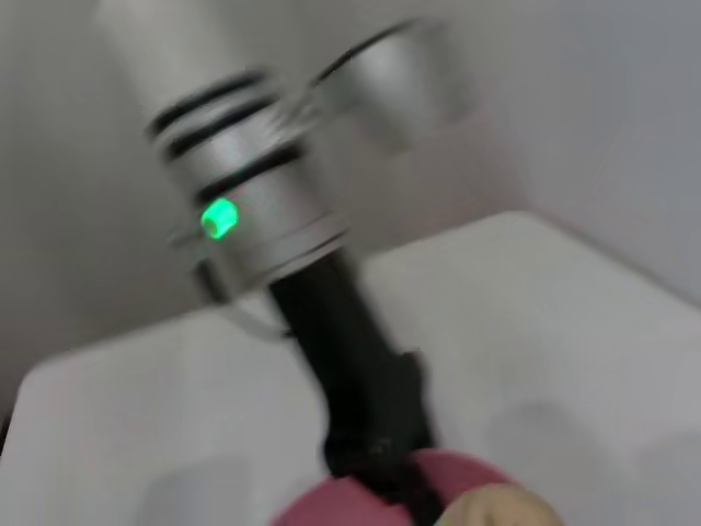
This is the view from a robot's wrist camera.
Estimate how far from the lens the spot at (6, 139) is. 78.7 cm
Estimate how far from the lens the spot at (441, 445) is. 46.4 cm
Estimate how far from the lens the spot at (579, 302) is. 58.1 cm
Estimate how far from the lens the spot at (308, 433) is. 50.6 cm
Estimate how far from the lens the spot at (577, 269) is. 63.3 cm
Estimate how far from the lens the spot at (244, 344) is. 64.4 cm
